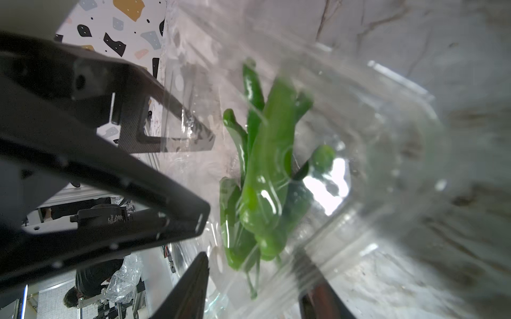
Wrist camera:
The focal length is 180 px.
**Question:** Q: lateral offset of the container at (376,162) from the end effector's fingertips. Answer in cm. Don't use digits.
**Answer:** Right: seven centimetres.

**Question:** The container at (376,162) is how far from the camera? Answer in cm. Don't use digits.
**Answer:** Ten centimetres.

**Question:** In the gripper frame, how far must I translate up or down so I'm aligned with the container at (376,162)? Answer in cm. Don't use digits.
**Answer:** Up: four centimetres.

